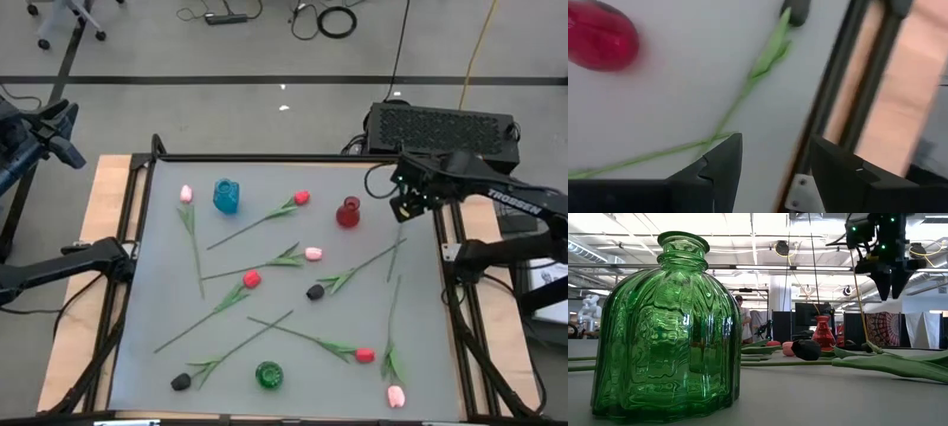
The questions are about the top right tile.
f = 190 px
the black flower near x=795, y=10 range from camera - 224 mm.
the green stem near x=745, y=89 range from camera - 235 mm.
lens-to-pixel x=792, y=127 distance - 247 mm.
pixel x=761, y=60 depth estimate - 233 mm.
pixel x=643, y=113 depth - 224 mm.
